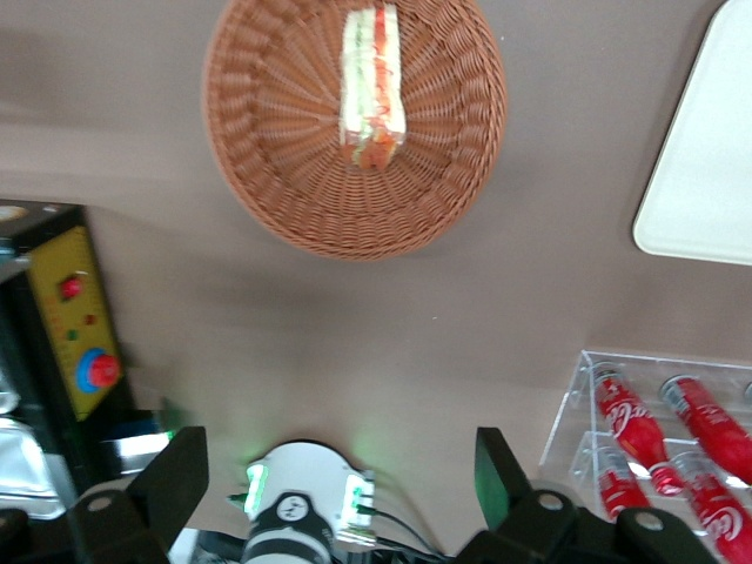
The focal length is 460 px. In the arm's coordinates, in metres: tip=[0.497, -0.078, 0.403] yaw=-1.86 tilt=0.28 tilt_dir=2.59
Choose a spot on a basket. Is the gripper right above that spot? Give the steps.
Basket: at (272, 176)
Going straight down, the gripper lands at: (391, 189)
Error right in the picture ≈ -0.132 m
Error up in the picture ≈ 0.016 m
Picture right, in the arm's axes = (cos(yaw), sin(yaw)) = (cos(-1.86), sin(-1.86)) = (-0.285, -0.958)
Picture up, in the arm's axes = (-sin(yaw), cos(yaw)) = (0.958, -0.285)
Move = error right · picture right + error up · picture up = -0.132 · (-0.285, -0.958) + 0.016 · (0.958, -0.285) = (0.053, 0.122) m
New position = tip + move = (0.497, -0.078) + (0.053, 0.122) = (0.550, 0.044) m
Distance to move = √(0.053² + 0.122²) = 0.133 m
Lined up (within 0.02 m)? 0.133 ≥ 0.02, so no
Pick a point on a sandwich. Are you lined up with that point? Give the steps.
Sandwich: at (373, 88)
Going straight down, the gripper lands at: (391, 189)
Error right in the picture ≈ -0.012 m
Error up in the picture ≈ 0.107 m
Picture right, in the arm's axes = (cos(yaw), sin(yaw)) = (cos(-1.86), sin(-1.86)) = (-0.285, -0.958)
Picture up, in the arm's axes = (-sin(yaw), cos(yaw)) = (0.958, -0.285)
Move = error right · picture right + error up · picture up = -0.012 · (-0.285, -0.958) + 0.107 · (0.958, -0.285) = (0.106, -0.019) m
New position = tip + move = (0.497, -0.078) + (0.106, -0.019) = (0.603, -0.097) m
Distance to move = √(0.106² + (-0.019)²) = 0.108 m
Lined up (within 0.02 m)? 0.108 ≥ 0.02, so no
